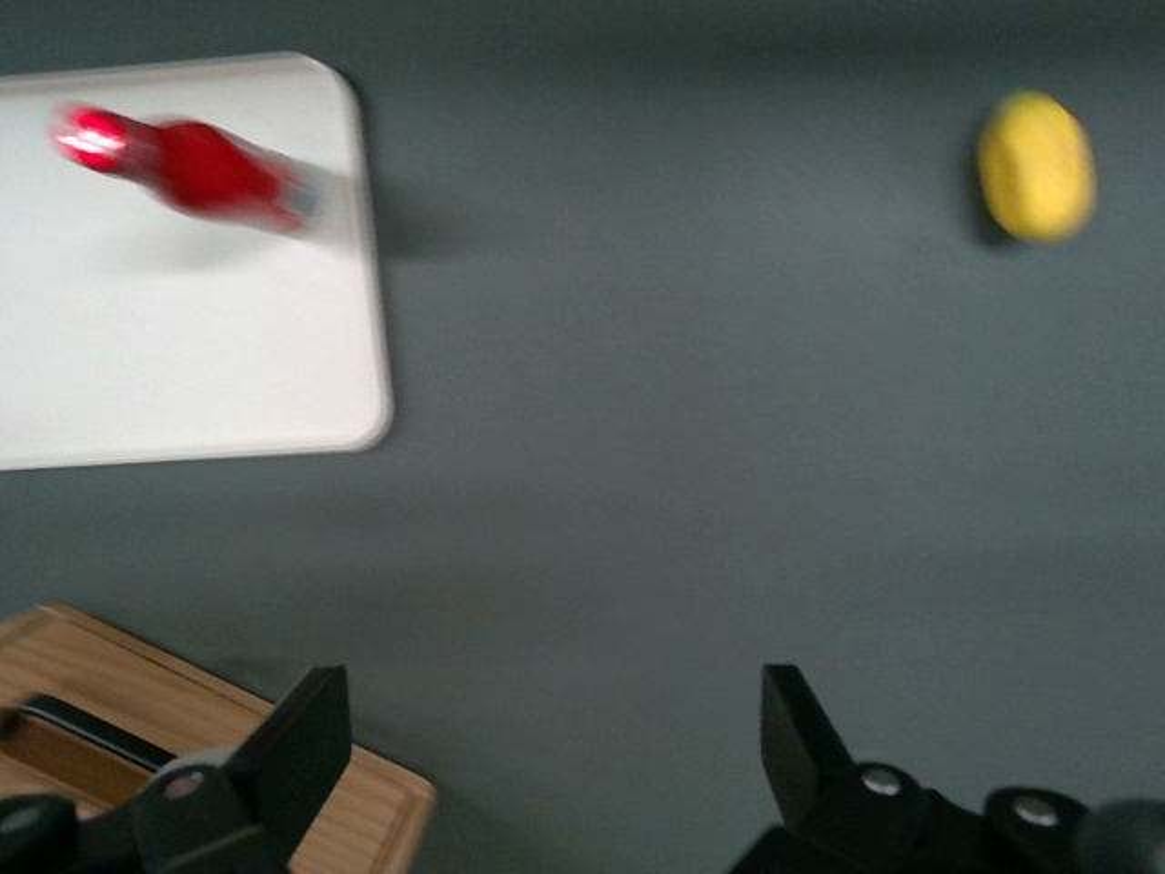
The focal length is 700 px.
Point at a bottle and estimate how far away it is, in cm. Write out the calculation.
Position in the image: (215, 177)
Opposite edges: (167, 203), (202, 123)
Size in the image = √((202 − 167)² + (203 − 123)²) = 87 px
Physical size ≈ 4.7 cm
Distance = focal length × physical size / size in the image = 700 × 4.7 / 87 = 37.8 cm
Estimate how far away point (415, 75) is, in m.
0.463
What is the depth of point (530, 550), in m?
0.524
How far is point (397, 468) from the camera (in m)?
0.515
